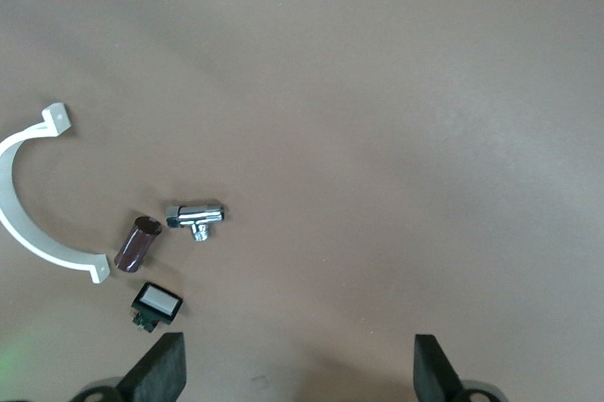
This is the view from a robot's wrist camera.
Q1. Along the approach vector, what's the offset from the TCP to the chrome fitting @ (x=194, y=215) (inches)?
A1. 9.7

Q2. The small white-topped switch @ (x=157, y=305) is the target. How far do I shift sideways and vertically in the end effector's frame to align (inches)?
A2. left by 7.2, then down by 3.0

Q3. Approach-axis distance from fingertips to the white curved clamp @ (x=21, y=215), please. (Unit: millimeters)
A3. 261

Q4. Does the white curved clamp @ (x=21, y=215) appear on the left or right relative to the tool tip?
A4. left

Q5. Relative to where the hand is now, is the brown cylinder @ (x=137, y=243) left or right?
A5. left

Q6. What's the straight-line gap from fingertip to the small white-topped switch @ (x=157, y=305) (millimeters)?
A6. 344

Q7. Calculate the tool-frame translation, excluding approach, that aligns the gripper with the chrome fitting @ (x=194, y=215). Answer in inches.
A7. left by 4.9, then up by 1.3

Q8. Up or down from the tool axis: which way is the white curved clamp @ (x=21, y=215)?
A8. up

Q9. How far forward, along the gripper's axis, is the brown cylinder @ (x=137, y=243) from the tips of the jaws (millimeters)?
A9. 251

